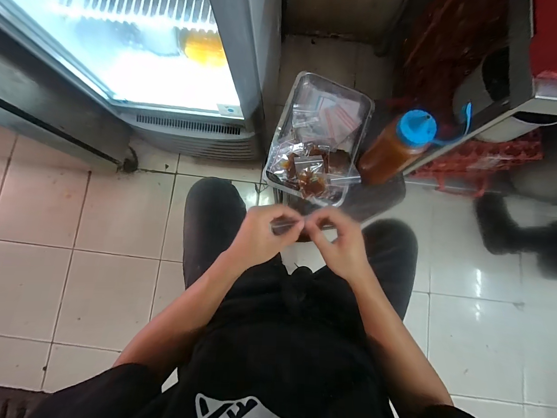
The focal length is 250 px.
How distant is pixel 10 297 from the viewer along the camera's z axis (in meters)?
1.055

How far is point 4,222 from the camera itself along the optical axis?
1.091m

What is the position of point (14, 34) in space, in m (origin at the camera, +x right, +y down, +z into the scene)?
(-0.554, -0.367, 0.516)

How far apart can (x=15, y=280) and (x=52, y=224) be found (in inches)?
10.90

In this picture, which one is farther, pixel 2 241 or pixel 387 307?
pixel 2 241

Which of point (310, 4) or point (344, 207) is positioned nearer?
point (344, 207)

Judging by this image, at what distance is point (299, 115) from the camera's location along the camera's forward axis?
1.962 ft

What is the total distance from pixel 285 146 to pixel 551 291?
4.321ft

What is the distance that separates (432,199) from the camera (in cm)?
113.1

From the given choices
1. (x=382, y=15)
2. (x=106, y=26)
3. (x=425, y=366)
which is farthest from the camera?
(x=382, y=15)

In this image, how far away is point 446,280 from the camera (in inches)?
48.04

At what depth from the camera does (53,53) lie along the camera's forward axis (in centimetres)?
60.3

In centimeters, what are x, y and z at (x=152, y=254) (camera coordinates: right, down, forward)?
(-56.1, 20.1, 109.1)

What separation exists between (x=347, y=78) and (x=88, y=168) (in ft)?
4.265

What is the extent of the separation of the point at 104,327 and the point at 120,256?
30.6 centimetres

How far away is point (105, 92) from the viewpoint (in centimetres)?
76.0

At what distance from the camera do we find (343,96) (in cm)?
61.5

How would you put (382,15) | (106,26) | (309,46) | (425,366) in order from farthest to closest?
(309,46), (382,15), (106,26), (425,366)

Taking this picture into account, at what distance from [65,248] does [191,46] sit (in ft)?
3.308

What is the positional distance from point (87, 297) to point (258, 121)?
1.062 metres

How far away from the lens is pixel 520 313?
1.068 m

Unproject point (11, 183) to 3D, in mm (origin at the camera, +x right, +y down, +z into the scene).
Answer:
(-1214, -114, 1115)
